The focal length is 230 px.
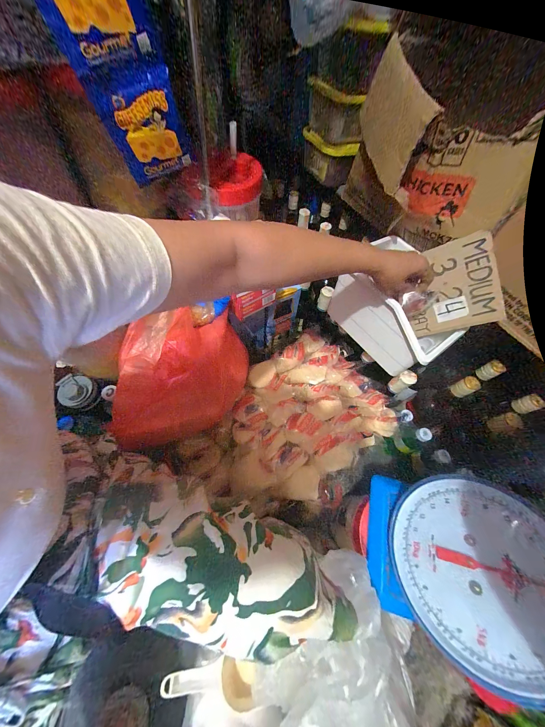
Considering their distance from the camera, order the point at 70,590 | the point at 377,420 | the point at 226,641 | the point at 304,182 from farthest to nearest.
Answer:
the point at 304,182, the point at 377,420, the point at 70,590, the point at 226,641

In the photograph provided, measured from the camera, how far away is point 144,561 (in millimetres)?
235

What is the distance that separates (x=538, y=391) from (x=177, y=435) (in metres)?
0.733

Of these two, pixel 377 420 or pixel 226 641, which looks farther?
pixel 377 420

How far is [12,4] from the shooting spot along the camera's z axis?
0.241m

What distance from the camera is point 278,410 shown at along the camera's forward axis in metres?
0.519

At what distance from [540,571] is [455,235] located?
0.473m

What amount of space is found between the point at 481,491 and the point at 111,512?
0.484 m

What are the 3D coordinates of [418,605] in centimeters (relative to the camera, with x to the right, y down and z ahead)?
(20.4, 33.7, 32.6)

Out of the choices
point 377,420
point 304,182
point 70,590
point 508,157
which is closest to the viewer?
point 70,590

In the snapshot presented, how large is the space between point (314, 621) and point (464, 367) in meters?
0.578

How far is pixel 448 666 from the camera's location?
50.3 centimetres

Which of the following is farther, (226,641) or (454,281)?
(454,281)

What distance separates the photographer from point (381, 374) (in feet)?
1.786

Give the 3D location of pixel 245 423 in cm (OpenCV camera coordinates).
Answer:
(-5.8, 13.0, 50.6)

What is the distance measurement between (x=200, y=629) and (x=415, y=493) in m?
0.355

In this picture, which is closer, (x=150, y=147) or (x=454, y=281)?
(x=150, y=147)

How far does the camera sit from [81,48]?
0.818ft

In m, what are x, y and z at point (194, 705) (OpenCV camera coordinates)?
(-0.136, 0.596, 0.408)

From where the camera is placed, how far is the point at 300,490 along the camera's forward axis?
0.450m

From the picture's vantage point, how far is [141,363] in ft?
1.519

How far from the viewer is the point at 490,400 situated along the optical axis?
52.5 cm

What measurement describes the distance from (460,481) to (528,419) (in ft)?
0.942
